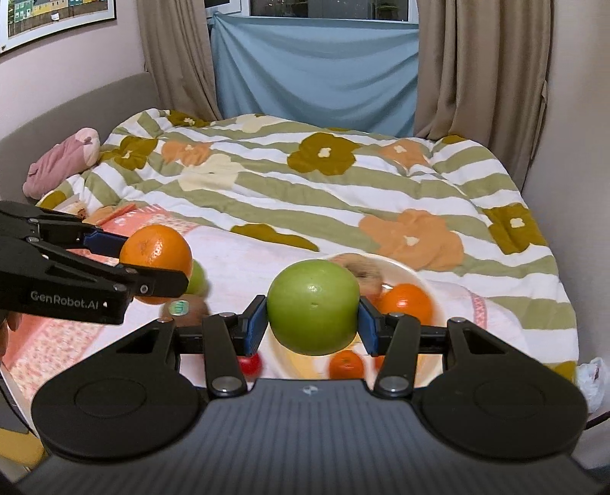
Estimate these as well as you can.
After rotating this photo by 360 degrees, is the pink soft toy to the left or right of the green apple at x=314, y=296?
left
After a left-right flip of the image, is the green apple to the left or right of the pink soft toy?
left
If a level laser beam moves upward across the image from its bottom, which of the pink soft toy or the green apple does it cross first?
the green apple
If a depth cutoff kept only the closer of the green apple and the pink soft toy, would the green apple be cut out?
no
